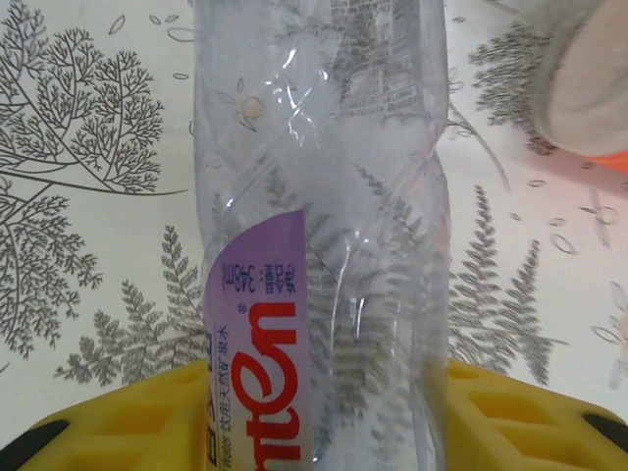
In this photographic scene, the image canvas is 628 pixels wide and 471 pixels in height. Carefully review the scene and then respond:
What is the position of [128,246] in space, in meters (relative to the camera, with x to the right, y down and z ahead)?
(-0.058, 0.003, 0.117)

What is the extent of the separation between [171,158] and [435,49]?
9.6 centimetres

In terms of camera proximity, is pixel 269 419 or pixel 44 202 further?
pixel 44 202

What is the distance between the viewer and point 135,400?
0.072m

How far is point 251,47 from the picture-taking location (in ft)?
0.409

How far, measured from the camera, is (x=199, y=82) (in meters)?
0.123

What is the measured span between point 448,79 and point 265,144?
68 mm

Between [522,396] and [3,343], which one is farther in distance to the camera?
[3,343]

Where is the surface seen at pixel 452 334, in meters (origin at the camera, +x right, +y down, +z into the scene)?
(0.045, 0.033, 0.128)

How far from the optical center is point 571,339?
0.133m

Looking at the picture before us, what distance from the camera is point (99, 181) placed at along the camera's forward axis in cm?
11.7

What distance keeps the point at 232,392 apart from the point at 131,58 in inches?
4.35

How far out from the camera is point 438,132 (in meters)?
0.131

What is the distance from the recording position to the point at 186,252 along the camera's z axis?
119 millimetres

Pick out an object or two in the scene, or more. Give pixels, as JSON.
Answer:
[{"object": "clear purple-labelled bottle", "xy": [334, 246]}]

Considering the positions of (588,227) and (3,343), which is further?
(588,227)

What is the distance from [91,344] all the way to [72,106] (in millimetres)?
74

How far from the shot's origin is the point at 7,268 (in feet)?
0.369
